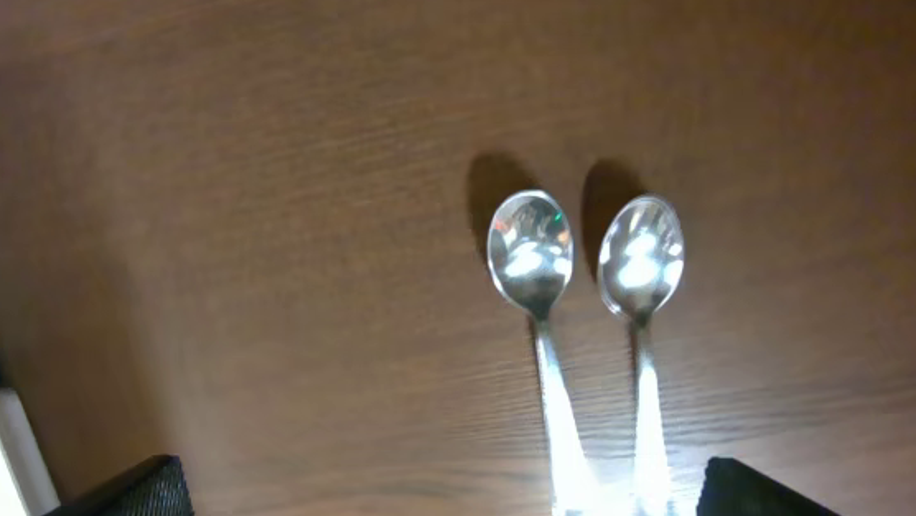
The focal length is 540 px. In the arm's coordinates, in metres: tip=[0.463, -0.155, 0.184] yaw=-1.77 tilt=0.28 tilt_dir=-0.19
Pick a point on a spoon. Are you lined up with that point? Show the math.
Spoon: at (643, 246)
Going straight down, the gripper lands at: (440, 298)
Error right in the picture: about 0.096 m
Error up in the picture: about 0.031 m
Picture right, in the arm's axes = (cos(yaw), sin(yaw)) = (cos(-1.77), sin(-1.77)) = (-0.198, -0.980)
Picture up, in the arm's axes = (-sin(yaw), cos(yaw)) = (0.980, -0.198)
Move = error right * picture right + error up * picture up = 0.096 * (-0.198, -0.980) + 0.031 * (0.980, -0.198) = (0.011, -0.100) m
New position = tip + move = (0.463, -0.155) + (0.011, -0.100) = (0.474, -0.255) m
Distance to move = sqrt(0.011^2 + (-0.100)^2) = 0.101 m
Lined up (within 0.02 m)? 0.101 >= 0.02, so no
